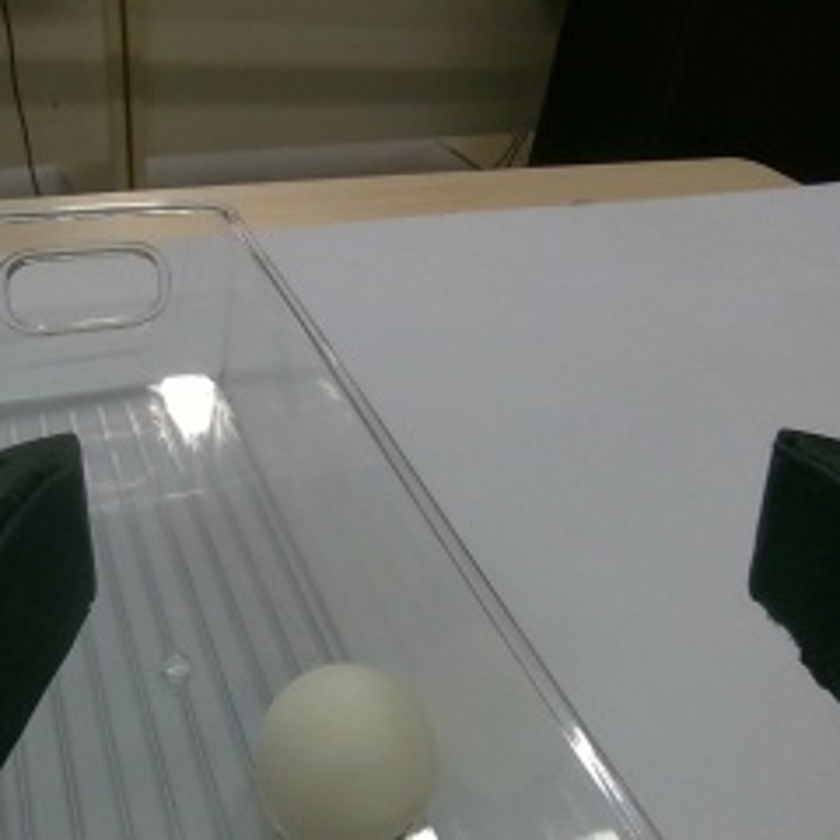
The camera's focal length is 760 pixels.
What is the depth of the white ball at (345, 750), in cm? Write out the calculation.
Real size ≈ 3.9 cm
Endpoints: (257, 750), (435, 750)
Apparent size = 435 − 257 = 178 px
Depth = focal length × real size / apparent size = 760 × 3.9 / 178 = 16.7 cm
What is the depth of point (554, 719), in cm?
12.9
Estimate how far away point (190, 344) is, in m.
0.289
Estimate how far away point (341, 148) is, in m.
1.619
